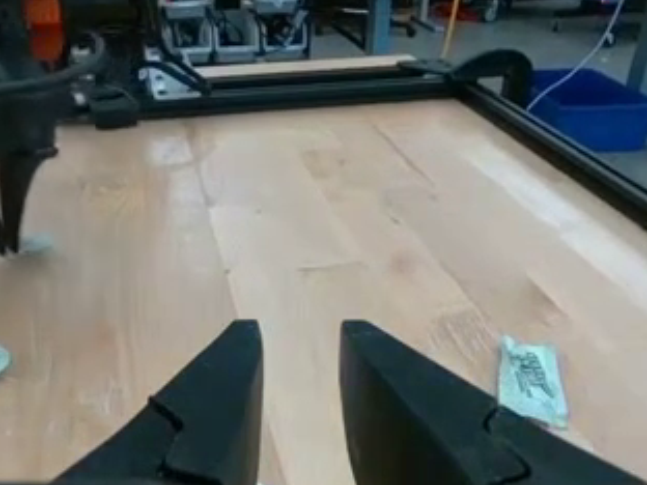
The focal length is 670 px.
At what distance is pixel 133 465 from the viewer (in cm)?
6.0

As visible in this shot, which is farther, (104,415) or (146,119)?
(146,119)

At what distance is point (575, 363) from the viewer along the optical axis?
0.373 metres

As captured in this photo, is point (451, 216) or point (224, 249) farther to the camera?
point (451, 216)

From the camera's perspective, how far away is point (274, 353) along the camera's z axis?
0.365m

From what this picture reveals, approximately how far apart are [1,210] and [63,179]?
0.143 meters

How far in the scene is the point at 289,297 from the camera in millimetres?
411

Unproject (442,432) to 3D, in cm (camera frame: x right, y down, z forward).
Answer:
(1.2, 1.9, 7.1)

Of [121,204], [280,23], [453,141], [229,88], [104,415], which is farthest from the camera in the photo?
[280,23]

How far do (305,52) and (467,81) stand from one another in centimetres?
169.1

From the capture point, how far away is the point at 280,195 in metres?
0.534

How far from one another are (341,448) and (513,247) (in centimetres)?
22.4

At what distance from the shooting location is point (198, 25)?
2.165 m

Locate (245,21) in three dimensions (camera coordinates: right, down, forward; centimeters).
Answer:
(-26.5, -74.0, 222.2)

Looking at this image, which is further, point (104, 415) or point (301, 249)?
point (301, 249)

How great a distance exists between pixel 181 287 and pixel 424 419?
35.6cm

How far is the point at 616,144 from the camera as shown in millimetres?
2841

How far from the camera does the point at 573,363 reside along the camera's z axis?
14.68 inches

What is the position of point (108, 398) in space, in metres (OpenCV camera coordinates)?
(-0.108, 0.079, 0.326)

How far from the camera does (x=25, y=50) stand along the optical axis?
347 mm

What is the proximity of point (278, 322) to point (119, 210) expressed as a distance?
18.5 centimetres

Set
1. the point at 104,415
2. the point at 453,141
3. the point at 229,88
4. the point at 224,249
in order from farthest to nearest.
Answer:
the point at 229,88
the point at 453,141
the point at 224,249
the point at 104,415

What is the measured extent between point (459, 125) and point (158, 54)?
313 mm
